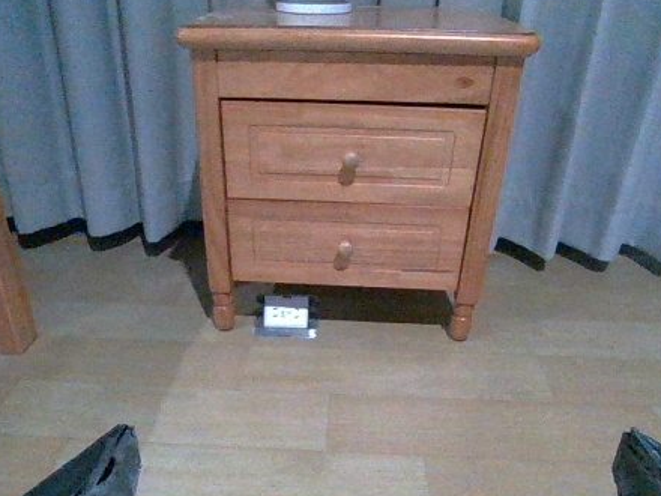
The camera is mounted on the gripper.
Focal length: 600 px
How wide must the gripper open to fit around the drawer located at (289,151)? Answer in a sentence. The drawer located at (289,151) is approximately 14.0 centimetres in width.
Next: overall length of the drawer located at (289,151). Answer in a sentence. Physically, the drawer located at (289,151) is about 36.5 centimetres in length.
